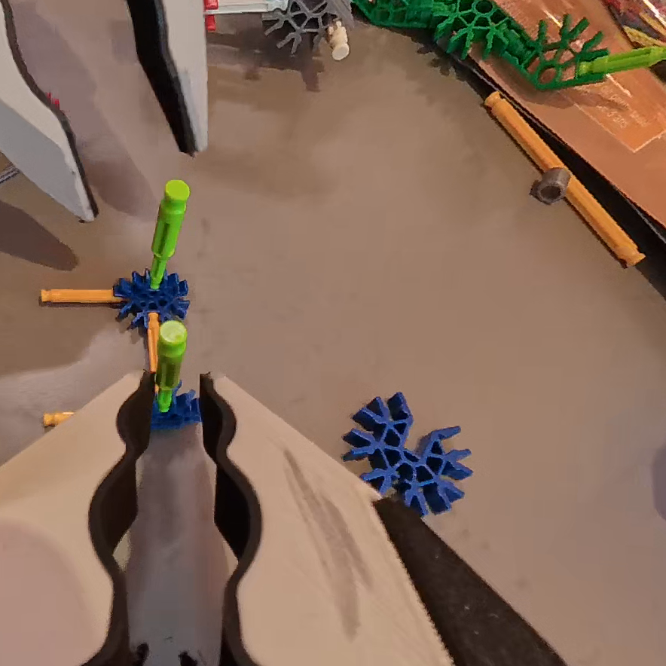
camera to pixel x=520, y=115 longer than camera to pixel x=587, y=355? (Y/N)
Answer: Y
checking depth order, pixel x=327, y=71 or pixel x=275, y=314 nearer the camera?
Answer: pixel x=275, y=314
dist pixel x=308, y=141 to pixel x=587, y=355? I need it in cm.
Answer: 12.3 centimetres
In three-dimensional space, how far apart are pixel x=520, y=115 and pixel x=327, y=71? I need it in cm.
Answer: 7.9 centimetres
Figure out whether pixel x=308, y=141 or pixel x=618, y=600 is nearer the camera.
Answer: pixel x=618, y=600
